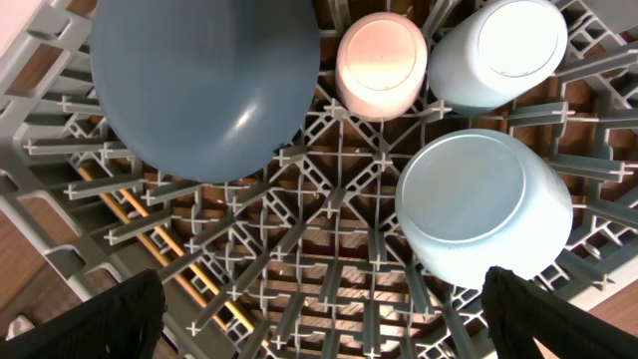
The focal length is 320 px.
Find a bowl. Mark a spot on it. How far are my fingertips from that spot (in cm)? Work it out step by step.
Where the fingertips would meet: pixel (315, 296), depth ≈ 9.5 cm
Bowl: pixel (206, 63), depth ≈ 21.8 cm
Ahead = object depth - fingertip depth = 21.8 - 9.5 = 12.3 cm
Right of the fingertips ≈ -7.4 cm
Down from the fingertips ≈ -11.3 cm
Straight-line distance = √(ahead² + right² + down²) = √(12.3² + (-7.4)² + (-11.3)²) = 18.3 cm
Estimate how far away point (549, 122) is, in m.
0.262
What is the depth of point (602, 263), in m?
0.281
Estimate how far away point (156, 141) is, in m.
0.245
